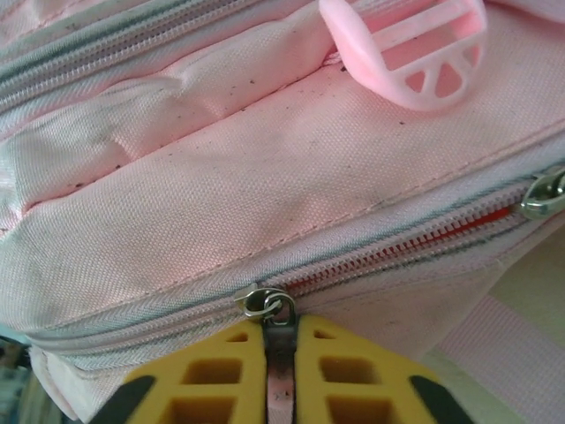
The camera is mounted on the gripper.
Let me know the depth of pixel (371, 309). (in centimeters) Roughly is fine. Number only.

10

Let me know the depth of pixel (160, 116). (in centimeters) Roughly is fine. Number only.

11

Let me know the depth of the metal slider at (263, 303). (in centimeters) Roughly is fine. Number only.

9

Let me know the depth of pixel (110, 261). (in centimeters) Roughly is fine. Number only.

10

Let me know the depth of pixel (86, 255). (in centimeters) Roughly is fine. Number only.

10

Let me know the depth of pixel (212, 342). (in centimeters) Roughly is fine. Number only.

8

